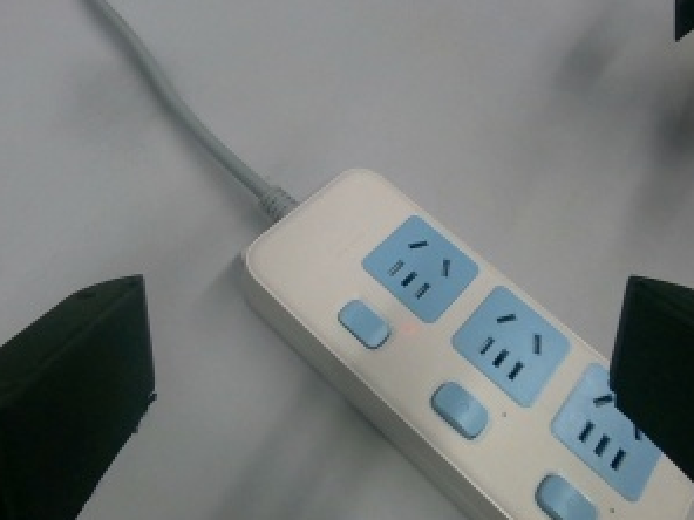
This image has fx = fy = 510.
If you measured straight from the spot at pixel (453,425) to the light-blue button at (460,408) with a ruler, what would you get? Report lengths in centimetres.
About 0.6 cm, straight-line.

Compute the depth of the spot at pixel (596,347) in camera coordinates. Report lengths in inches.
About 8.7 in from the camera.

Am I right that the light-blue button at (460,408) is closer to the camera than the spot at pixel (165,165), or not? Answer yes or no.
Yes.

